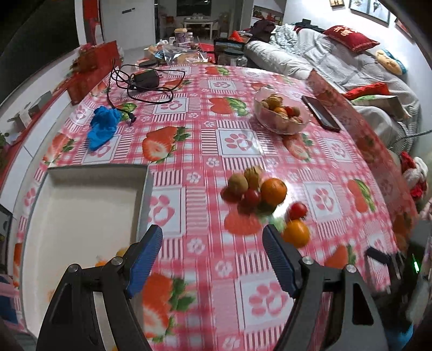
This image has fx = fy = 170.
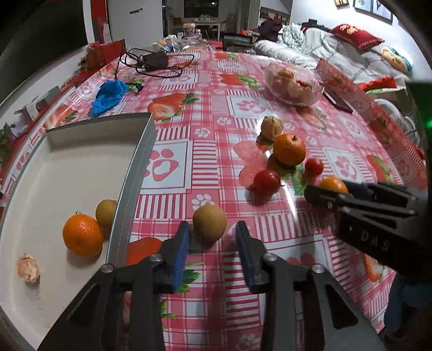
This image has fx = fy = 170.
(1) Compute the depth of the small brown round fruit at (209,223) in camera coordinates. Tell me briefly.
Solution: Maybe 4.3 in.
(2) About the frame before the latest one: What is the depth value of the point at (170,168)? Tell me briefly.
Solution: The point at (170,168) sits about 9.3 in away.
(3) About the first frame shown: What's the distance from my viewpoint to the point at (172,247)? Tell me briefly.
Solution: Estimated at 7.0 in.
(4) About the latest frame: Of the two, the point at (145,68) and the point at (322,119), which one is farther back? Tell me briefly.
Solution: I'd go with the point at (145,68).
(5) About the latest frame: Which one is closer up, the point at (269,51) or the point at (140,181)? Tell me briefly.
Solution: The point at (140,181), it seems.
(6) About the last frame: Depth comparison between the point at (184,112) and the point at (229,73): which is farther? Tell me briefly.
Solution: The point at (229,73) sits farther back.
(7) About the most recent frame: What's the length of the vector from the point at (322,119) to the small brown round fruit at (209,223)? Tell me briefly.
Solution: ~11.4 in
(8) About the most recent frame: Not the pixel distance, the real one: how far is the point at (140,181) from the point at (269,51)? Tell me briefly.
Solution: About 88.0 in, straight-line.
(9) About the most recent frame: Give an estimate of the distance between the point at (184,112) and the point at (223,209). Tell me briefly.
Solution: Around 6.2 in.
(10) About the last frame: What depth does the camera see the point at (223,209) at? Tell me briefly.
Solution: Roughly 5.6 in from the viewpoint.
